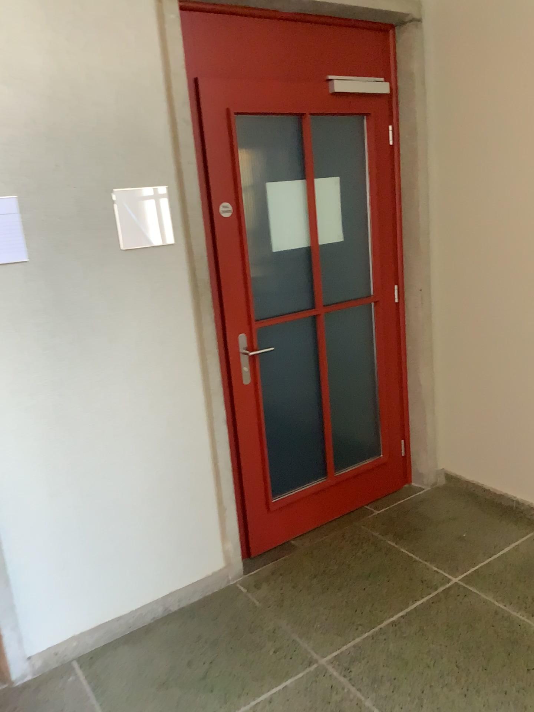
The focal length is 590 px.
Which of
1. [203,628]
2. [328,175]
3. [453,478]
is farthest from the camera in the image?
[453,478]

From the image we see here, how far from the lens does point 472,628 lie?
87.0 inches

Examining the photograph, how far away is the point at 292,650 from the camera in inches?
86.1

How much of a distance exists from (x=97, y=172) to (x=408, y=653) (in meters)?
2.04

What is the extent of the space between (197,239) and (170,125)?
0.43 m

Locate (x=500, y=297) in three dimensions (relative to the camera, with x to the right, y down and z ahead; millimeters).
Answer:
(1121, -241, 2834)

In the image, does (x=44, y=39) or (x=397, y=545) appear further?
(x=397, y=545)

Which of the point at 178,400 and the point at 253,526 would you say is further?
the point at 253,526

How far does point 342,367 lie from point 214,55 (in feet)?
5.02

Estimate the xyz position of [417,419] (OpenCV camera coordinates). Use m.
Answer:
(0.84, 0.40, 3.31)

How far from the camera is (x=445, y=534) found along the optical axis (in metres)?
2.83

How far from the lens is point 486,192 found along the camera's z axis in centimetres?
277

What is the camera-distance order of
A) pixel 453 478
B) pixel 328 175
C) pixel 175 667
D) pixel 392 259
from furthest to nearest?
1. pixel 453 478
2. pixel 392 259
3. pixel 328 175
4. pixel 175 667

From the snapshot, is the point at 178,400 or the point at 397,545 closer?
the point at 178,400

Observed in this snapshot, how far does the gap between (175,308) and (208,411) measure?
18.2 inches

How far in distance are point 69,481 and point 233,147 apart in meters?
1.46

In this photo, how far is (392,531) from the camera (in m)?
2.90

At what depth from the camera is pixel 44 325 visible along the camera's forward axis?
6.77ft

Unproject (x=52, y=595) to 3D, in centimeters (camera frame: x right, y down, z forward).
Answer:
(-80, 92, 222)

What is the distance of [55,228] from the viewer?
204cm

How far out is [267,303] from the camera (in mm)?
2686

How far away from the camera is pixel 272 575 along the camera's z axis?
8.71ft

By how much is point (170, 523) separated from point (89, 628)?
1.61 feet
